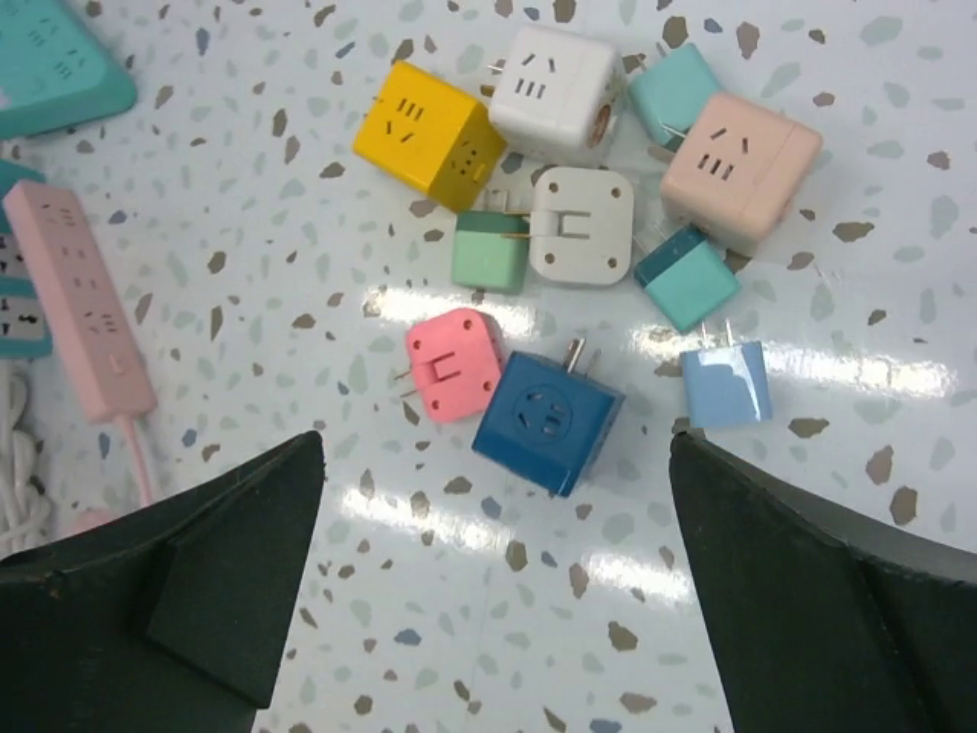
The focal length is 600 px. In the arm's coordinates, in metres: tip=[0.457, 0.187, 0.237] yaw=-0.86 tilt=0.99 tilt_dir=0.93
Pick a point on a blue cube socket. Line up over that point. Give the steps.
Blue cube socket: pixel (547, 420)
Where the gripper would land: (600, 434)
Error right in the picture ~ -0.027 m
Error up in the picture ~ 0.007 m
Picture right, in the arm's axes = (cos(yaw), sin(yaw)) = (cos(-0.86), sin(-0.86)) = (0.652, -0.758)
Picture up, in the arm's axes = (-sin(yaw), cos(yaw)) = (0.758, 0.652)
Move = error right * picture right + error up * picture up = -0.027 * (0.652, -0.758) + 0.007 * (0.758, 0.652) = (-0.012, 0.025) m
Goal = tip + move = (0.457, 0.187) + (-0.012, 0.025) = (0.445, 0.212) m
Length of the move = sqrt((-0.012)**2 + 0.025**2) = 0.028 m
Lined up to begin with (within 0.02 m)? 0.028 >= 0.02, so no
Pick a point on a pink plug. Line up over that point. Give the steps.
Pink plug: pixel (455, 362)
Where the gripper would land: (600, 434)
Error right in the picture ~ -0.094 m
Error up in the picture ~ 0.043 m
Picture right, in the arm's axes = (cos(yaw), sin(yaw)) = (cos(-0.86), sin(-0.86)) = (0.652, -0.758)
Picture up, in the arm's axes = (-sin(yaw), cos(yaw)) = (0.758, 0.652)
Move = error right * picture right + error up * picture up = -0.094 * (0.652, -0.758) + 0.043 * (0.758, 0.652) = (-0.029, 0.099) m
Goal = tip + move = (0.457, 0.187) + (-0.029, 0.099) = (0.428, 0.286) m
Length of the move = sqrt((-0.029)**2 + 0.099**2) = 0.103 m
Lined up to begin with (within 0.02 m)? 0.103 >= 0.02, so no
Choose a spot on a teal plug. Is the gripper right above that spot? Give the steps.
Teal plug: pixel (669, 95)
Where the gripper would land: (600, 434)
Error right in the picture ~ 0.037 m
Error up in the picture ~ 0.181 m
Picture right, in the arm's axes = (cos(yaw), sin(yaw)) = (cos(-0.86), sin(-0.86)) = (0.652, -0.758)
Picture up, in the arm's axes = (-sin(yaw), cos(yaw)) = (0.758, 0.652)
Move = error right * picture right + error up * picture up = 0.037 * (0.652, -0.758) + 0.181 * (0.758, 0.652) = (0.161, 0.090) m
Goal = tip + move = (0.457, 0.187) + (0.161, 0.090) = (0.618, 0.277) m
Length of the move = sqrt(0.161**2 + 0.090**2) = 0.184 m
Lined up (within 0.02 m)? 0.184 >= 0.02, so no
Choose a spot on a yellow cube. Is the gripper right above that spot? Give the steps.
Yellow cube: pixel (429, 133)
Where the gripper would land: (600, 434)
Error right in the picture ~ -0.089 m
Error up in the picture ~ 0.165 m
Picture right, in the arm's axes = (cos(yaw), sin(yaw)) = (cos(-0.86), sin(-0.86)) = (0.652, -0.758)
Picture up, in the arm's axes = (-sin(yaw), cos(yaw)) = (0.758, 0.652)
Move = error right * picture right + error up * picture up = -0.089 * (0.652, -0.758) + 0.165 * (0.758, 0.652) = (0.067, 0.175) m
Goal = tip + move = (0.457, 0.187) + (0.067, 0.175) = (0.524, 0.362) m
Length of the move = sqrt(0.067**2 + 0.175**2) = 0.187 m
Lined up (within 0.02 m)? 0.187 >= 0.02, so no
